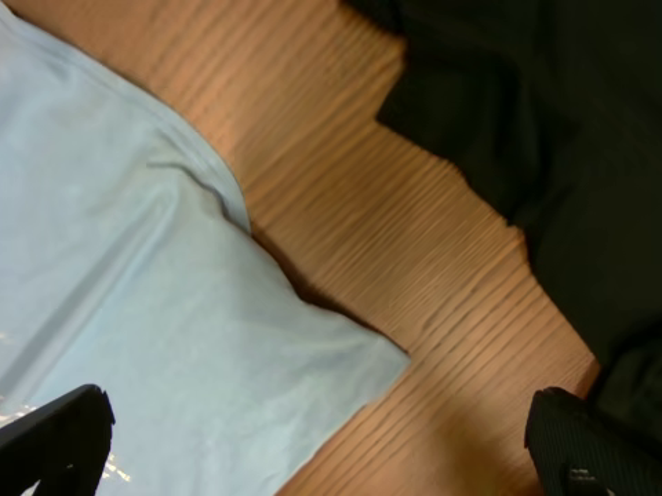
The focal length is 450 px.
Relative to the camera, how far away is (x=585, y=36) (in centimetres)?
29.3

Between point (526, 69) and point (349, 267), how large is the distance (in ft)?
0.560

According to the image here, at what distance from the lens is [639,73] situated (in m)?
0.304

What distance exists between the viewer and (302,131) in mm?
298

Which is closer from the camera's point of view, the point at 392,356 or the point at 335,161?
the point at 335,161

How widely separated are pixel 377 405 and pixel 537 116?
0.781 feet

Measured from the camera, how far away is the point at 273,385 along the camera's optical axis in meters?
0.338

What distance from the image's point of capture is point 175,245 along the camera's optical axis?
308 mm

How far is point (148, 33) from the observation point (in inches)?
10.84

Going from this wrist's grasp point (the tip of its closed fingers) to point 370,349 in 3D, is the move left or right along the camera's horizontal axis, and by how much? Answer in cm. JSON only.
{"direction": "right", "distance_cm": 3.2}

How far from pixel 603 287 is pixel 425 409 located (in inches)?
6.48

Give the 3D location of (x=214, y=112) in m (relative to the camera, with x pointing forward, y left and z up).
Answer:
(0.290, 0.076, 0.089)

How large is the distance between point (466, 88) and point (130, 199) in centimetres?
23.5

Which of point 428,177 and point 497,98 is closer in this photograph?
point 497,98

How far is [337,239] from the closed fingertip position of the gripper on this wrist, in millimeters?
227

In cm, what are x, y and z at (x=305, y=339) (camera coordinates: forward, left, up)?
(32.9, 1.9, -6.7)

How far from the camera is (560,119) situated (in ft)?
0.925

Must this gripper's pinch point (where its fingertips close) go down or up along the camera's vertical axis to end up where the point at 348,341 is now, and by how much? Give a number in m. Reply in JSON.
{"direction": "down", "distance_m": 0.034}

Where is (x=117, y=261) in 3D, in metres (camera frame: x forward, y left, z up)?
(0.307, 0.148, -0.009)

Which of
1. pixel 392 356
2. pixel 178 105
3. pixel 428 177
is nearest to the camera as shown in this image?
pixel 178 105

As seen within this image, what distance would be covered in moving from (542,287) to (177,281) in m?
0.268

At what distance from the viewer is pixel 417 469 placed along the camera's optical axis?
0.371 m

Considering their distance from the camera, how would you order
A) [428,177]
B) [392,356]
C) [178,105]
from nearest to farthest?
[178,105], [428,177], [392,356]

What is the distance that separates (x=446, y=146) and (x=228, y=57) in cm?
15.3

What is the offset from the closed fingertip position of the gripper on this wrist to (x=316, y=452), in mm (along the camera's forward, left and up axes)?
(264, 9, -130)

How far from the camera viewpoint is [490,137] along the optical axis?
11.63 inches

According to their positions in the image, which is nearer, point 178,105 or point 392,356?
point 178,105
